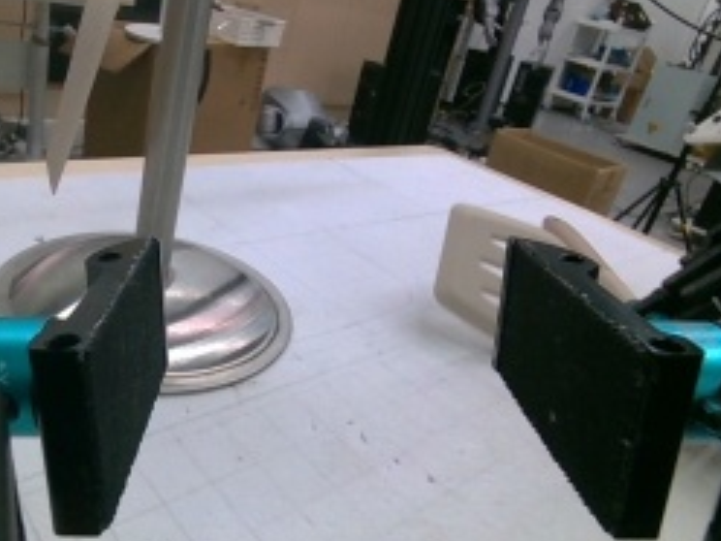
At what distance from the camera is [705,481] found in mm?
306

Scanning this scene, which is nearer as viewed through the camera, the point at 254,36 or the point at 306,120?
the point at 254,36

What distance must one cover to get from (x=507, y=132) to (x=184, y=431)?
2308 mm

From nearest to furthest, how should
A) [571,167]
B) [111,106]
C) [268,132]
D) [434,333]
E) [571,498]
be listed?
[571,498], [434,333], [111,106], [571,167], [268,132]

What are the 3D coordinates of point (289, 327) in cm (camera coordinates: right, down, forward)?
(-3.7, 2.9, 32.2)

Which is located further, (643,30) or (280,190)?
(643,30)

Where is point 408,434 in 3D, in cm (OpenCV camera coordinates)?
(1.9, 7.0, 27.5)

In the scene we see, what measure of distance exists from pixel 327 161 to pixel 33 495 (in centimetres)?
46.3

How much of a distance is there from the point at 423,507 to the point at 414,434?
0.133 ft

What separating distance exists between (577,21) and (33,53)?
4081 mm

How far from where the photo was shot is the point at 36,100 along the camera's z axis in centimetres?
179.6

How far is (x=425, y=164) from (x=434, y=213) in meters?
0.156

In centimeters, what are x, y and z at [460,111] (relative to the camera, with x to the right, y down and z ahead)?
(56.1, -91.1, 371.0)

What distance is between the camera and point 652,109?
4.441 metres

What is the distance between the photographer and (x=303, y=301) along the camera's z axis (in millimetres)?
355

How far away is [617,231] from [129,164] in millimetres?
463

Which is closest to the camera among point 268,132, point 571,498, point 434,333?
point 571,498

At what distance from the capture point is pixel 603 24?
15.480ft

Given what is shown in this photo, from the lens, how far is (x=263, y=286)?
0.348 meters

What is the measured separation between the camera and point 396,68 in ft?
4.901

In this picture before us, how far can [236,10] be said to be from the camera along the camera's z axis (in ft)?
6.218

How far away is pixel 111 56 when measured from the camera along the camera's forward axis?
1621 millimetres
